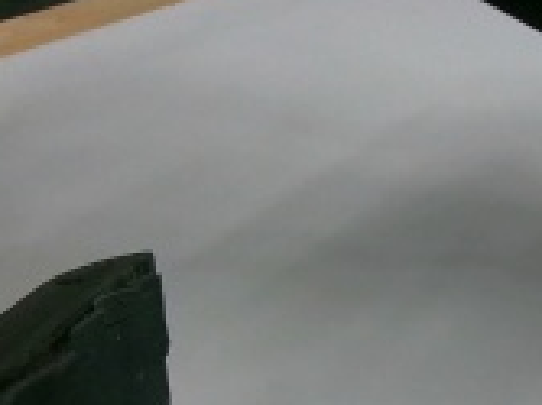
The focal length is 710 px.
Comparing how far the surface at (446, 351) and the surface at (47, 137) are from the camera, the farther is the surface at (47, 137).
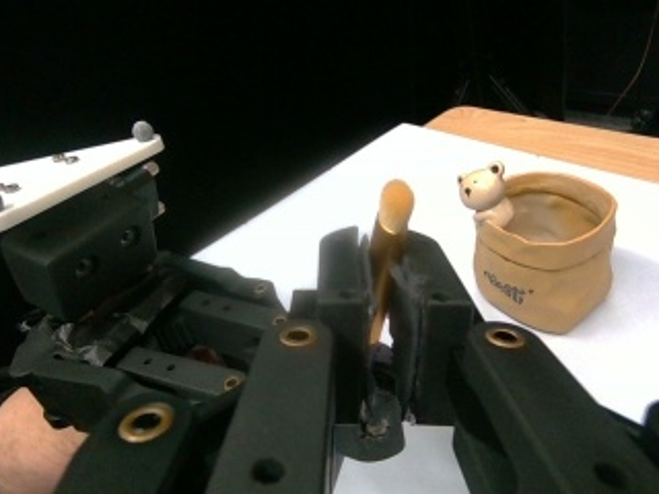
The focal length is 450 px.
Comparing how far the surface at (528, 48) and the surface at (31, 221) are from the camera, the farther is the surface at (528, 48).
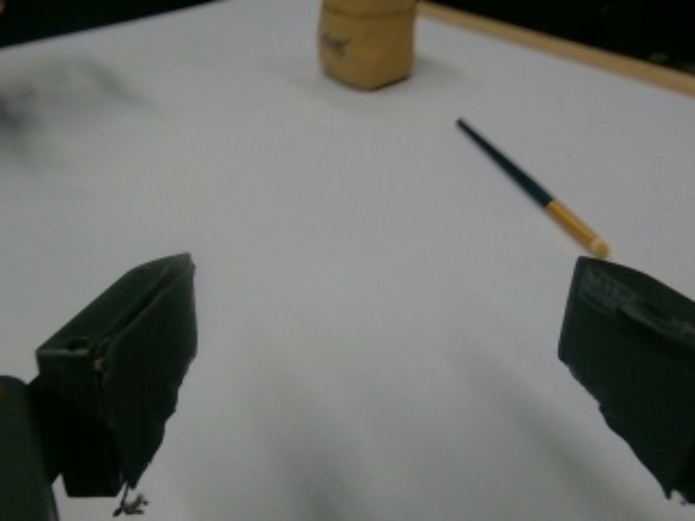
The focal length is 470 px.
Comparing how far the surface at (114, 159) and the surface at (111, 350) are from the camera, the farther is the surface at (114, 159).
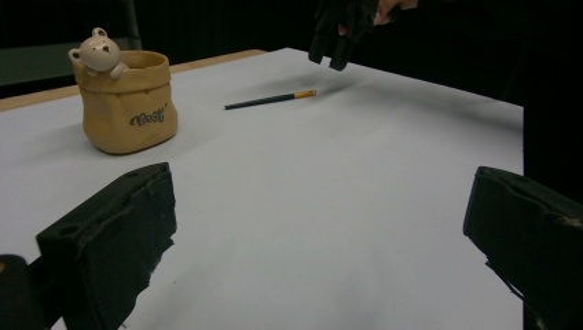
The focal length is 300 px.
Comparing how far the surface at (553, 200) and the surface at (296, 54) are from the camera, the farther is the surface at (296, 54).
